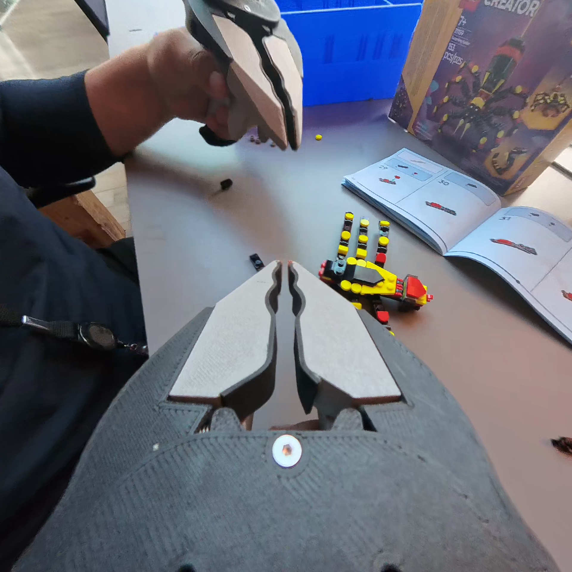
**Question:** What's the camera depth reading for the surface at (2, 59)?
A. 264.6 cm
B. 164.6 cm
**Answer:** A

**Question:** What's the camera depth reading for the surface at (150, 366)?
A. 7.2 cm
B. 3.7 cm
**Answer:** A

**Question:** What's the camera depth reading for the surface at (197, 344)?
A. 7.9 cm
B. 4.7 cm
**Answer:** A

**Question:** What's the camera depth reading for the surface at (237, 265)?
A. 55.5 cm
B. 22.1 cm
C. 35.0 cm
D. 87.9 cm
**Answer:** B

